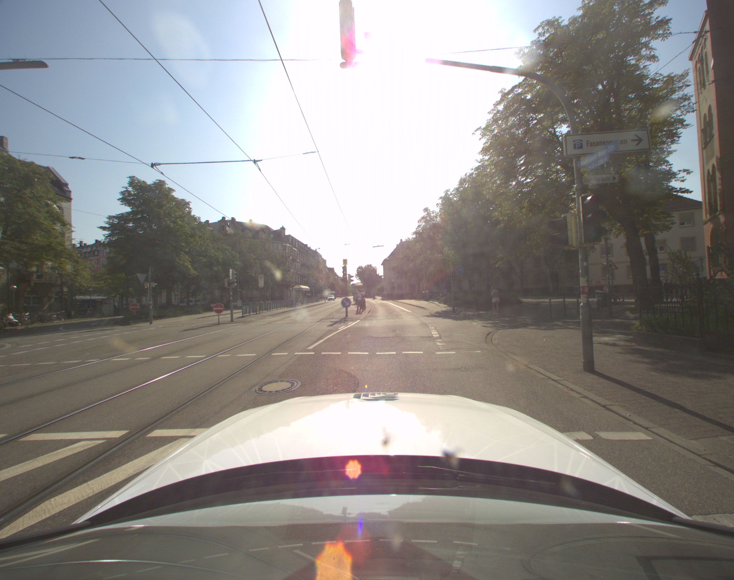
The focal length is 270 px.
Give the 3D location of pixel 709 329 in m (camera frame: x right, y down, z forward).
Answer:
(6.74, 0.81, 5.49)

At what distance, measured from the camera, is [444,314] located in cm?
1912

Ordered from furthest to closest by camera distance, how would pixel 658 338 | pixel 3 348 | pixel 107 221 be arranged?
pixel 107 221, pixel 3 348, pixel 658 338

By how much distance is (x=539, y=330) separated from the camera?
373 inches

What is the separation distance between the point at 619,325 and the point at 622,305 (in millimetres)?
11431

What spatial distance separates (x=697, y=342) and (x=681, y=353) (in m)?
0.32

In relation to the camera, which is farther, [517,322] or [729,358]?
[517,322]

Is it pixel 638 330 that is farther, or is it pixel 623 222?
pixel 623 222

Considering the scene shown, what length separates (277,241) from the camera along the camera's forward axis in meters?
69.4

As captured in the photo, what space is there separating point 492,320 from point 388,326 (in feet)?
16.9

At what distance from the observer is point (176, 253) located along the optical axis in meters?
25.9

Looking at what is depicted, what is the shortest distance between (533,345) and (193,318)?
2686cm

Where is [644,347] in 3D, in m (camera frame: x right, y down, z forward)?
(5.93, 1.27, 5.98)

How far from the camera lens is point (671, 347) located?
5.62 meters

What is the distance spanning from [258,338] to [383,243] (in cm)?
3196

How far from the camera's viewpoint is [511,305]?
23540 millimetres

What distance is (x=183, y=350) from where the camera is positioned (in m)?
8.43

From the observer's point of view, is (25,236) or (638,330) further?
(25,236)

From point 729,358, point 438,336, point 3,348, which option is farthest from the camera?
point 3,348

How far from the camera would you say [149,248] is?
25.0 meters

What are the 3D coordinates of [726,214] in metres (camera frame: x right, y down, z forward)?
(11.65, -2.39, 9.02)

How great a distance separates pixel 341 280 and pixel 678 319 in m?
14.8

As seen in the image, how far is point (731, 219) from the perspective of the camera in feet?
29.3
